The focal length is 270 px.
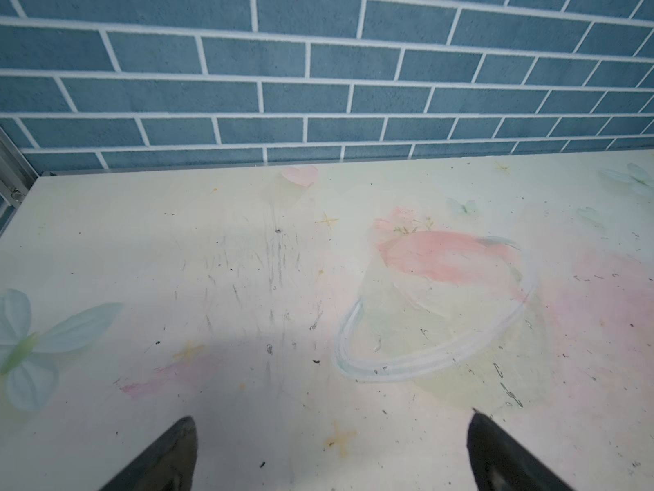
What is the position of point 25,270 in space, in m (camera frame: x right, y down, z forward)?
(-0.276, 0.021, 0.255)

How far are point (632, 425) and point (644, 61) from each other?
56.1cm

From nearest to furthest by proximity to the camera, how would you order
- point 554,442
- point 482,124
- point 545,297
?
point 554,442 < point 545,297 < point 482,124

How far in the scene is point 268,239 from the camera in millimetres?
306

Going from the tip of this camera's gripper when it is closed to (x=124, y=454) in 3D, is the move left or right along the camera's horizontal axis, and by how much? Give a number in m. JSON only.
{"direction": "left", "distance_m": 0.132}

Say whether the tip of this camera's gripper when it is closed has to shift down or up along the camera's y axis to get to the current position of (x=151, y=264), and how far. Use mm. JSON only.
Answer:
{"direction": "up", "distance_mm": 39}

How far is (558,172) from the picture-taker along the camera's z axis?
46.8cm

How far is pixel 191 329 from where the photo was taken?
23.2cm

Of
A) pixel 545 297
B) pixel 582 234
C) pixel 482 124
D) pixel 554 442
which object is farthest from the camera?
pixel 482 124

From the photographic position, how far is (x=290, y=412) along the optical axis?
0.197 meters

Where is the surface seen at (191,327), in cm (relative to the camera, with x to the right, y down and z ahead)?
(-11.6, 6.6, 23.3)

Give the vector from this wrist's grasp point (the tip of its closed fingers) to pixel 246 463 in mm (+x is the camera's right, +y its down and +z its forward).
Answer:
(-54, 78, 84)

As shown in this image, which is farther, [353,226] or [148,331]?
[353,226]

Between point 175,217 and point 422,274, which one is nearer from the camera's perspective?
point 422,274

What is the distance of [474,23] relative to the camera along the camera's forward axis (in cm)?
37.3

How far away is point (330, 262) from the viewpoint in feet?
0.960

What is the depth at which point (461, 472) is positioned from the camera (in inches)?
7.14

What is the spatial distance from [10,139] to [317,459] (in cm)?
47.4

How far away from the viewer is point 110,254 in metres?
0.275

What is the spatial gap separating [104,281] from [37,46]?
23.9 centimetres

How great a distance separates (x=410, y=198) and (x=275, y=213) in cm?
18.2

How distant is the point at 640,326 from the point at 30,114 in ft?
2.308

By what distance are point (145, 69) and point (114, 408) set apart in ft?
1.074

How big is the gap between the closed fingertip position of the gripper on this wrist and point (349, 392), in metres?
0.131

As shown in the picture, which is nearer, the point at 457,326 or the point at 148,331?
the point at 148,331

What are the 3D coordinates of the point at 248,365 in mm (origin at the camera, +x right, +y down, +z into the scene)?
(-63, 91, 216)

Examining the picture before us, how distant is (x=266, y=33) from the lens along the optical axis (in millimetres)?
333
